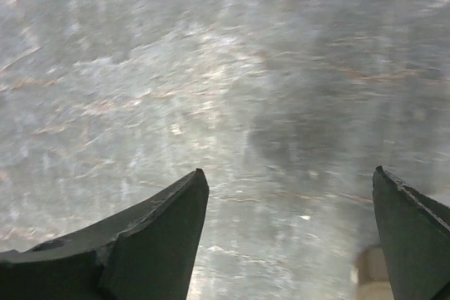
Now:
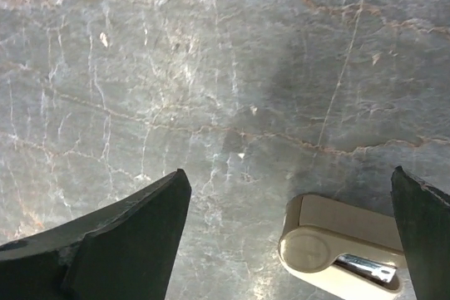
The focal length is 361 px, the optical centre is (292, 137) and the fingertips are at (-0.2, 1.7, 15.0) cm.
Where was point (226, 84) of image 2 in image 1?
[287, 154]
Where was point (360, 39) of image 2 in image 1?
[404, 100]
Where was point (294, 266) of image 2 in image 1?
out of view
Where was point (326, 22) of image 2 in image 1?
[371, 90]
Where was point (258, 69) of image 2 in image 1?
[314, 137]
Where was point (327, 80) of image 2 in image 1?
[378, 139]
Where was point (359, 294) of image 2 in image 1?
out of view
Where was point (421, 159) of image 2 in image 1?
out of view
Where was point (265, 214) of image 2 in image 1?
[334, 272]
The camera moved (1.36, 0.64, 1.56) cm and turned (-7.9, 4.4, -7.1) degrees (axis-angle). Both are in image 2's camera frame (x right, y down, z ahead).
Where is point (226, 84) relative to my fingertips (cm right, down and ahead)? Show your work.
Match in image 1: (287, 154)
Lens distortion: small
With the camera's turn undone = (287, 154) rotated by (7.9, -4.4, 7.1) degrees = (260, 102)
Parallax in x = 260 - 226 = 34 px
Pixels from centre = 260 - 292 = -32 px
Depth = (focal length · move right - pixels from centre · move ahead) / parallax = (361 · 1.36 - (-32) · 1.56) / 34 = (490.96 - (-49.92)) / 34 = 540.88 / 34 = 15.9 cm
Right of the camera = (x - centre x) · depth / focal length = (226 - 292) · 15.9 / 361 = -2.9 cm
Down from the camera = (y - centre y) · depth / focal length = (84 - 137) · 15.9 / 361 = -2.3 cm
Offset = (right, down, depth) - fingertips = (-2.9, -2.3, 15.9) - (-0.2, 1.7, 15.0) = (-2.7, -4.0, 0.9) cm
Would closing now pinch that exact spot? no
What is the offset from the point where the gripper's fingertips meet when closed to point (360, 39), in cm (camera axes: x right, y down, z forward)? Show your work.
Match in image 1: (404, 100)
Lens distortion: small
With the camera's turn undone = (404, 100) rotated by (7.9, -4.4, 7.1) degrees = (383, 63)
Parallax in y = 63 - 39 = 24 px
Pixels from centre = 63 - 137 = -74 px
Depth = (focal length · move down - pixels from centre · move ahead) / parallax = (361 · 0.64 - (-74) · 1.56) / 24 = (231.04 - (-115.44)) / 24 = 346.48 / 24 = 14.4 cm
Right of the camera = (x - centre x) · depth / focal length = (360 - 292) · 14.4 / 361 = 2.7 cm
Down from the camera = (y - centre y) · depth / focal length = (39 - 137) · 14.4 / 361 = -3.9 cm
Offset = (right, down, depth) - fingertips = (2.7, -3.9, 14.4) - (-0.2, 1.7, 15.0) = (2.9, -5.6, -0.6) cm
Would closing now pinch that exact spot? no
